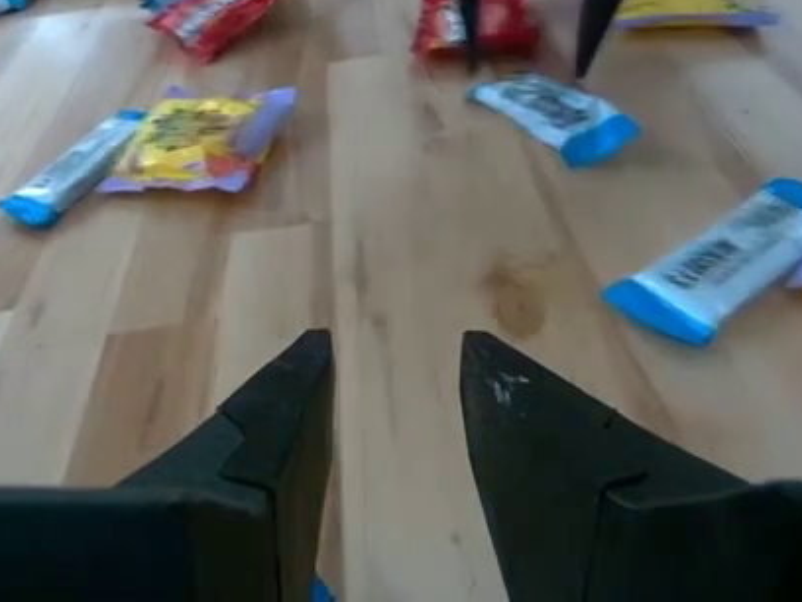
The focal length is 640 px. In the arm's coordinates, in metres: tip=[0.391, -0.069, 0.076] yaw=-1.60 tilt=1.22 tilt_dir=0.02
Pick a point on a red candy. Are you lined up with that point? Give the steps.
Red candy: at (229, 2)
Where the gripper would land if lowered straight down: (428, 576)
Gap right in the picture ≈ -0.093 m
Gap up in the picture ≈ 0.352 m
Picture right, in the arm's axes = (cos(yaw), sin(yaw)) = (cos(-1.60), sin(-1.60)) = (-0.029, -1.000)
Picture up, in the arm's axes = (-sin(yaw), cos(yaw)) = (1.000, -0.029)
Move = gap right × picture right + gap up × picture up = -0.093 × (-0.029, -1.000) + 0.352 × (1.000, -0.029) = (0.355, 0.083) m
Target = tip + move = (0.391, -0.069) + (0.355, 0.083) = (0.746, 0.014) m
Length of the move = √(0.355² + 0.083²) = 0.365 m
Lined up (within 0.02 m)? 0.365 ≥ 0.02, so no
